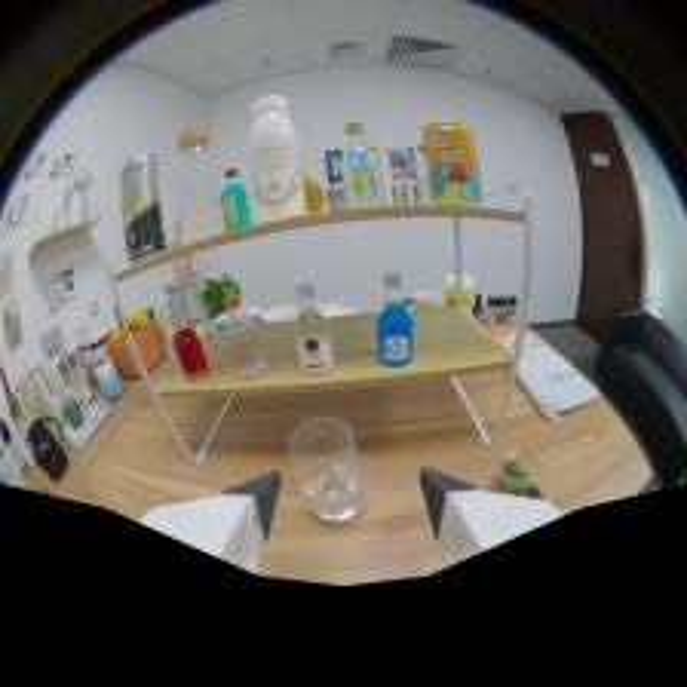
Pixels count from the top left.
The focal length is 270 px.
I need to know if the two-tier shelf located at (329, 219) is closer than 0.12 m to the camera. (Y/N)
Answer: N
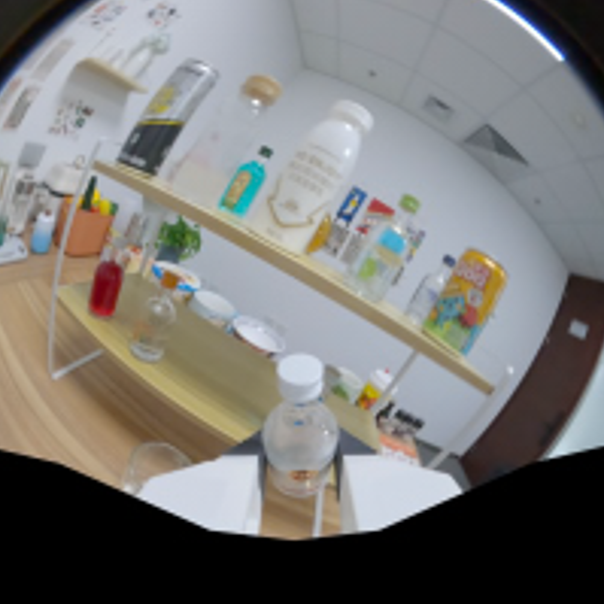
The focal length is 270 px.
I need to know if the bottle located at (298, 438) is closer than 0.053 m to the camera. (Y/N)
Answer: N
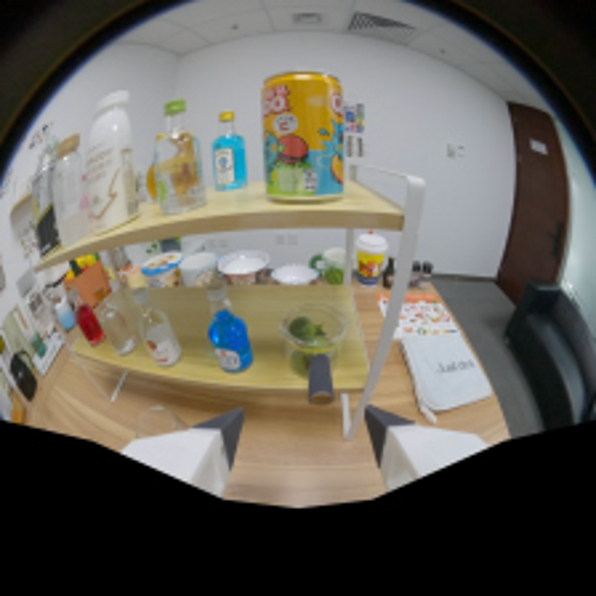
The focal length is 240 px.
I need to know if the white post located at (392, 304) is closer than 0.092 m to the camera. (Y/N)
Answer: N
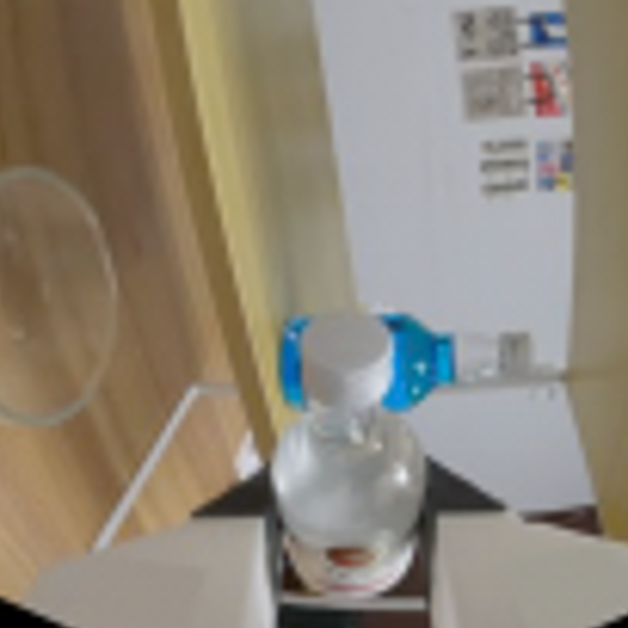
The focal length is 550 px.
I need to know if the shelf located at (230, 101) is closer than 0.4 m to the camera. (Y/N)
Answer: Y
